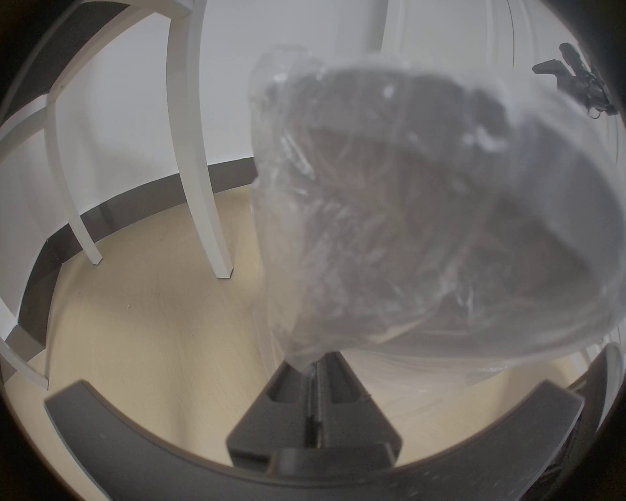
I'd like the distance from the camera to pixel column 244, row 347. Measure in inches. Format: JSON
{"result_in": 7.4}
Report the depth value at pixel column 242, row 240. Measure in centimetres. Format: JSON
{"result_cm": 32.9}
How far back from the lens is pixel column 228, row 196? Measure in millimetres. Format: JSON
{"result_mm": 465}
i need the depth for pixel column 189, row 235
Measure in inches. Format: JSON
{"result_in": 12.7}
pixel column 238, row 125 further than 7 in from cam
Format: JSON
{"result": true}
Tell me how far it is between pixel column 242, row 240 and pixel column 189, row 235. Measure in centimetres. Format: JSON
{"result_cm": 13.1}
